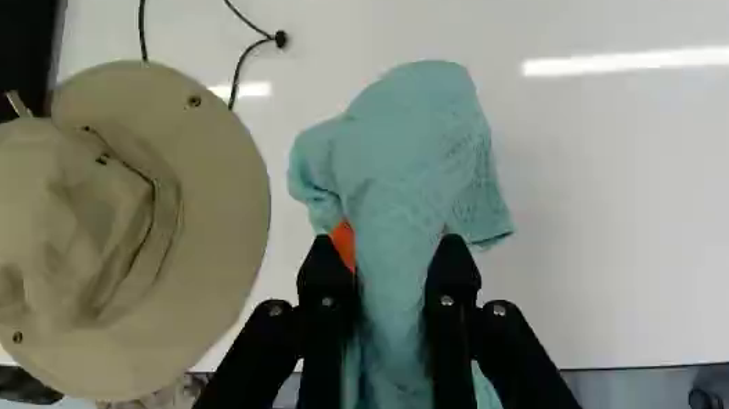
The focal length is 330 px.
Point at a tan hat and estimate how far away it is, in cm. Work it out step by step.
Pixel: (111, 225)
Edge pixels: (24, 115), (212, 345)
Size in pixels = √((212 − 24)² + (345 − 115)²) = 297 px
Actual size ≈ 25.3 cm
Depth = focal length × actual size / size in pixels = 330 × 25.3 / 297 = 28.1 cm
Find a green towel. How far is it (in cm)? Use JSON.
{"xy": [415, 149], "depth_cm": 12.9}
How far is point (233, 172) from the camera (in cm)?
32.3
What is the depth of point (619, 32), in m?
0.306
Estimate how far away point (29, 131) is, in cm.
25.9
